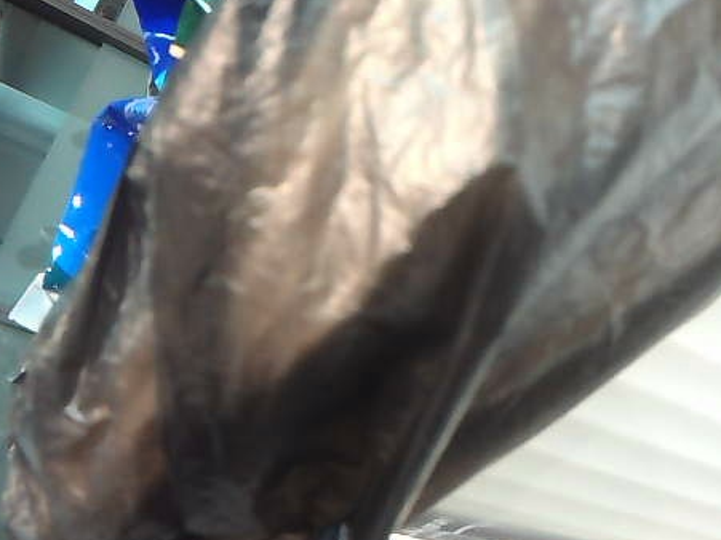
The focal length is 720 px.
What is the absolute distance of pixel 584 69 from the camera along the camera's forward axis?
71mm

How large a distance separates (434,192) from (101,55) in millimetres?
2918

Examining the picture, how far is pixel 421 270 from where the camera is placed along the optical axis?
0.249ft

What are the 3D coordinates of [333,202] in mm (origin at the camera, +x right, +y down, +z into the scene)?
(-3, -7, 74)

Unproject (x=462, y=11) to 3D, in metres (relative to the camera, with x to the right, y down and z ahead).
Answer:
(0.010, -0.025, 0.068)

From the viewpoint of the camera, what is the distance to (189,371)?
0.08 metres

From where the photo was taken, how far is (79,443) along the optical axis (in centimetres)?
8.9

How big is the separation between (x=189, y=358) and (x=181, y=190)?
0.77 inches

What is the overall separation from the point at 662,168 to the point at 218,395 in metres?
0.06

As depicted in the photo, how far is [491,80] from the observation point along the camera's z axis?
0.07 metres

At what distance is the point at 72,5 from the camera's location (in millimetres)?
2739

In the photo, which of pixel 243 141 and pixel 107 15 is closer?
pixel 243 141

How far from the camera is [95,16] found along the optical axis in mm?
2748

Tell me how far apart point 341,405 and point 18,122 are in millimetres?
2930

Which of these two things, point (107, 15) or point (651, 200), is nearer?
point (651, 200)

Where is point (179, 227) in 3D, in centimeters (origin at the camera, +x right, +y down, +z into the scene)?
(-1.8, -0.4, 7.4)

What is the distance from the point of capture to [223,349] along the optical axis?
80mm

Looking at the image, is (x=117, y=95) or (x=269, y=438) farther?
(x=117, y=95)

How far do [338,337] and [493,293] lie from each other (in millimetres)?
17

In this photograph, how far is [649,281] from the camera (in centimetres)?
8.8

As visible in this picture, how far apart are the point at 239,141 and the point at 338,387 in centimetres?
3.0
